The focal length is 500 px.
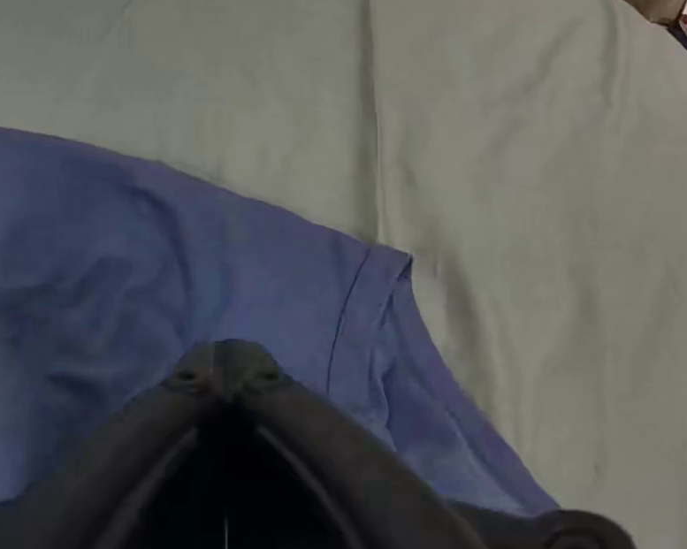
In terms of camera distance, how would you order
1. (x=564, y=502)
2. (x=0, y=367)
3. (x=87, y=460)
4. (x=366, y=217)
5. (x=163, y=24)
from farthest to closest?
(x=163, y=24) > (x=366, y=217) > (x=564, y=502) > (x=0, y=367) > (x=87, y=460)

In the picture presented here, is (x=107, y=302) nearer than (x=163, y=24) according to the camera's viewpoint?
Yes

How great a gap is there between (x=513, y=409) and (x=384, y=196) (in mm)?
142

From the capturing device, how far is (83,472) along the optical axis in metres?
0.066

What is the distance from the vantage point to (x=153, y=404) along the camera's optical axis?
0.084m

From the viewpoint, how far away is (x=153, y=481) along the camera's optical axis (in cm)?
7.0

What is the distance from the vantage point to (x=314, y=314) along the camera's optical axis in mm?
246

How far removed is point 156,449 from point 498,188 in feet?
0.953

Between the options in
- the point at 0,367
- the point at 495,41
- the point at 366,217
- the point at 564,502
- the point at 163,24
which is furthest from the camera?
the point at 495,41

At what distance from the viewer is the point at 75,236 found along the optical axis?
24.3 cm

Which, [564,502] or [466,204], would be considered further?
[466,204]

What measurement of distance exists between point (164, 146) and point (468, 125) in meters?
0.212

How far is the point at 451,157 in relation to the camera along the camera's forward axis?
1.074ft

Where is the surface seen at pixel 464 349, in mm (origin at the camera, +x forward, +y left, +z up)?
(261, -63, -40)

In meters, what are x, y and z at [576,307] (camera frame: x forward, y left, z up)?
(0.287, -0.138, -0.025)

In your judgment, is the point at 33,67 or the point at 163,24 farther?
the point at 163,24

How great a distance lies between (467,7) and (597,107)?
15.9 centimetres

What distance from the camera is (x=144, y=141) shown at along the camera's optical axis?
293mm

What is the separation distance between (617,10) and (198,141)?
1.721 feet

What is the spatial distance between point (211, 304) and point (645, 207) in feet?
1.021

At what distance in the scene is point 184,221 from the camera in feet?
0.841

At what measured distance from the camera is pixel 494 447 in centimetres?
23.3

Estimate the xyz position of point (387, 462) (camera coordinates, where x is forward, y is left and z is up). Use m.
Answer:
(0.078, -0.008, -0.030)
